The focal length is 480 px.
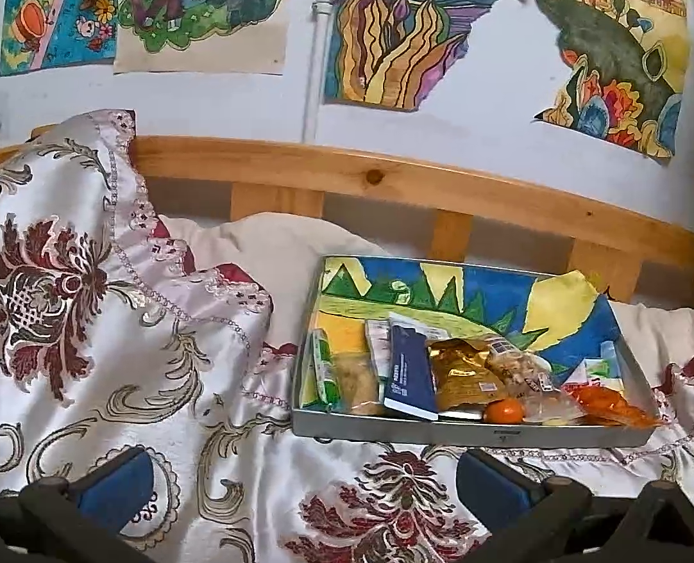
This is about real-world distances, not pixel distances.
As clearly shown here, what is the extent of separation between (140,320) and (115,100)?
400mm

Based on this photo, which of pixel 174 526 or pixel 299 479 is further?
pixel 299 479

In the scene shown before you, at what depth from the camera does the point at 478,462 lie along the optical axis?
4.79 inches

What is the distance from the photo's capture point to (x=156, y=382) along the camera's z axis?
332mm

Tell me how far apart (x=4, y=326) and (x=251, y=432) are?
0.218 metres

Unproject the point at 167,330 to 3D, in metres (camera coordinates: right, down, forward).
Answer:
(-0.167, 0.043, 0.420)

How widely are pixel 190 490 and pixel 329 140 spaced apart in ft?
1.602

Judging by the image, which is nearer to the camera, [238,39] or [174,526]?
[174,526]

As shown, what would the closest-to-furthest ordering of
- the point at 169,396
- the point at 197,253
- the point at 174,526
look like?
the point at 174,526, the point at 169,396, the point at 197,253

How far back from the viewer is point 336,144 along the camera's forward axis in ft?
2.070

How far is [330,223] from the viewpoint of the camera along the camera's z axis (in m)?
0.592

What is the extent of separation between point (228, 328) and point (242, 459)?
0.396 feet

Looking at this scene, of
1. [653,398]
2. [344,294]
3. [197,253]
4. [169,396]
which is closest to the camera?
[169,396]

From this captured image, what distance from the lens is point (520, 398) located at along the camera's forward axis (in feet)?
1.262

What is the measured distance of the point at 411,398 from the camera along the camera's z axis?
0.374 m

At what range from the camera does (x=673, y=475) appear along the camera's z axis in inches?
13.54

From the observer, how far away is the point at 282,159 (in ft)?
1.891

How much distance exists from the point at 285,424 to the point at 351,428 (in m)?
0.060

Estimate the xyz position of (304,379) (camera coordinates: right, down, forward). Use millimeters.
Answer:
(-39, 92, 441)

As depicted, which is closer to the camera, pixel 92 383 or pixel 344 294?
pixel 92 383

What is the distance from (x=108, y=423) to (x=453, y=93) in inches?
22.06

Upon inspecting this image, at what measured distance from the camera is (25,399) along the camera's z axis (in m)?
0.266

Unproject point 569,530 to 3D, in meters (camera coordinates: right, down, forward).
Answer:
(0.045, 0.046, 0.076)
